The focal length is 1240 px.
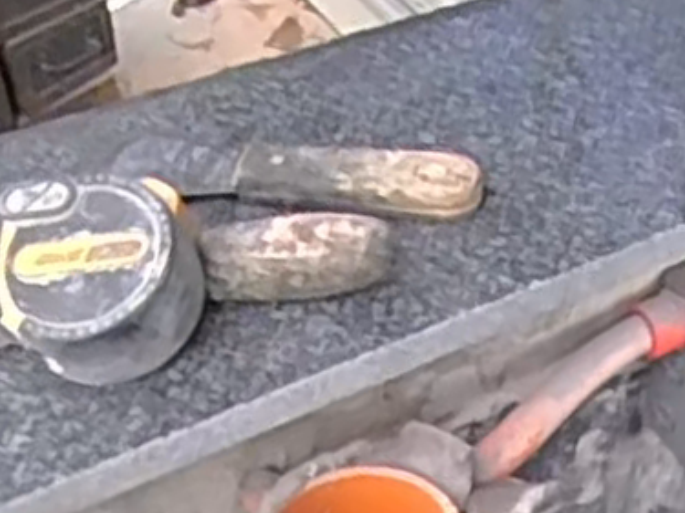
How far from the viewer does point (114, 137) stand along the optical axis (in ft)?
1.926

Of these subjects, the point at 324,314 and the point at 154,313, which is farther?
the point at 324,314

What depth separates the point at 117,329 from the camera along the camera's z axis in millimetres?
437

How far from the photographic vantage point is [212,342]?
48.4cm

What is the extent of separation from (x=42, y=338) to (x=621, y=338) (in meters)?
0.300

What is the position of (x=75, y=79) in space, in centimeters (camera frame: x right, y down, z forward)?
(-48.2, -32.4, 228.6)

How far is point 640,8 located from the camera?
0.662 metres

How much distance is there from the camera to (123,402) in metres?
0.462

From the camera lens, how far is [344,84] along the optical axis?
61.2 cm

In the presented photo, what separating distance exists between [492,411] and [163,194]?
0.796ft

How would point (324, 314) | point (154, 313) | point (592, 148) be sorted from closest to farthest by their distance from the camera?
1. point (154, 313)
2. point (324, 314)
3. point (592, 148)

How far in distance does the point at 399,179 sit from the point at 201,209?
8.7 centimetres

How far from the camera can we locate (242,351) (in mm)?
480

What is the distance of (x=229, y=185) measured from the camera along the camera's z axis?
1.776 ft

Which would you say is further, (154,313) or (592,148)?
(592,148)

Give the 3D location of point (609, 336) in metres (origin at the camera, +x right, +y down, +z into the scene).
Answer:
(0.135, 0.041, 0.620)

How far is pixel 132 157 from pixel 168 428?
0.497ft

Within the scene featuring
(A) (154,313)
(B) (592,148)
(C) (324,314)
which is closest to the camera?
(A) (154,313)

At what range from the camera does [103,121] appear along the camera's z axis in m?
0.593

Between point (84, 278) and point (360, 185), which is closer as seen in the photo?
point (84, 278)

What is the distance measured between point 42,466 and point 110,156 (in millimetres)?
168

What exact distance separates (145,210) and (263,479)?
0.164 m

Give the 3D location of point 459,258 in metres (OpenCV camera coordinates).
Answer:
(0.049, 0.001, 0.513)
